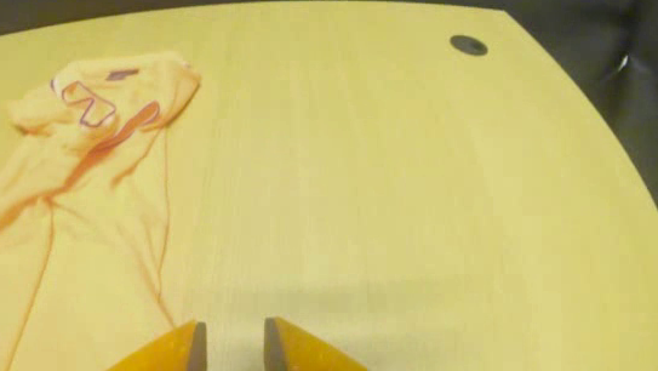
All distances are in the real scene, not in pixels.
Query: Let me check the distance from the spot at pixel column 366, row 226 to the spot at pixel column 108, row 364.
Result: Around 210 mm, point to point.
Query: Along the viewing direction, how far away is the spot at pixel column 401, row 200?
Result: About 306 mm from the camera.
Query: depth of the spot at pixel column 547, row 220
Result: It's about 297 mm away.
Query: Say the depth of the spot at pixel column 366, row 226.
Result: It's roughly 289 mm from the lens.
